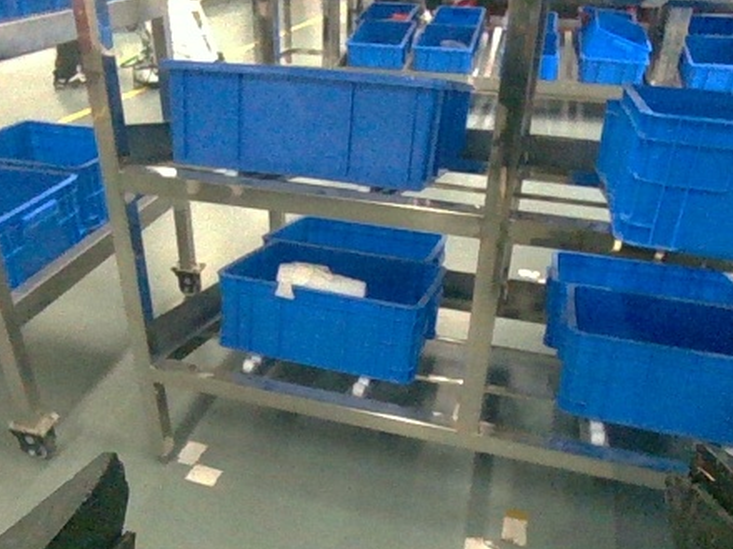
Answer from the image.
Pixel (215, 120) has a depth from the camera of 114 centimetres.
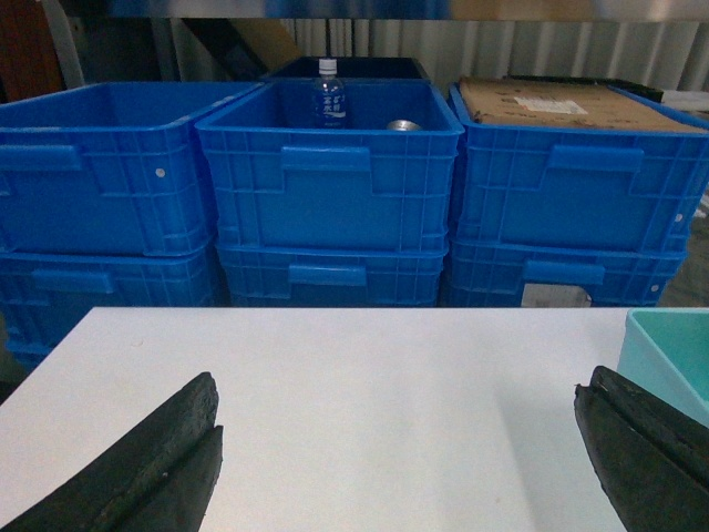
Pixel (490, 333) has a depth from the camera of 53 centimetres.
